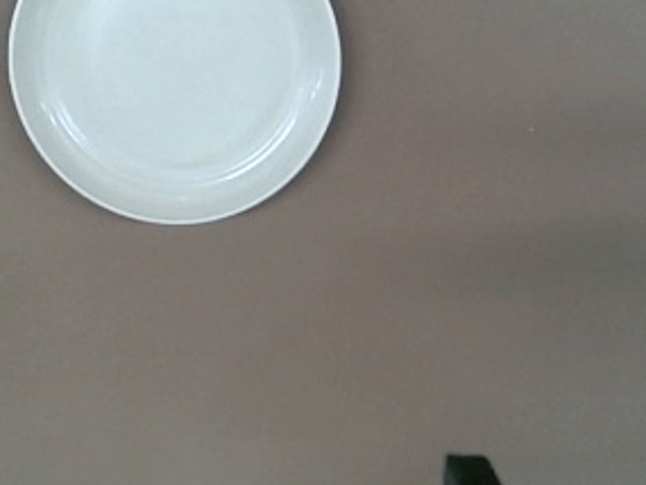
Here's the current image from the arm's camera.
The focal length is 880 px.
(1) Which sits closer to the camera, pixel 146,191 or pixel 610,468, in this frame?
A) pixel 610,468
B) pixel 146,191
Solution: B
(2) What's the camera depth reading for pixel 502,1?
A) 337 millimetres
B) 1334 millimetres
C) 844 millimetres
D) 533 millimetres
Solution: D
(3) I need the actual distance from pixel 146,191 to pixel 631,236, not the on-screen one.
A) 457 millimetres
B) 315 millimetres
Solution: B
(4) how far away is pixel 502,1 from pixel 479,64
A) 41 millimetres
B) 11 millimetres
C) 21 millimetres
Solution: A
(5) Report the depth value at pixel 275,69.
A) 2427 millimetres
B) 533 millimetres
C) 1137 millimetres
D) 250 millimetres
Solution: B
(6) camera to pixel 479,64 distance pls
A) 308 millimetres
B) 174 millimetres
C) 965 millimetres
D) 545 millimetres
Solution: D
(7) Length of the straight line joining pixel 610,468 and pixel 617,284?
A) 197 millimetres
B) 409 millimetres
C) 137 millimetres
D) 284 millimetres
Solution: C
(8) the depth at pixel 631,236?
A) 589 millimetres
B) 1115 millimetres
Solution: A
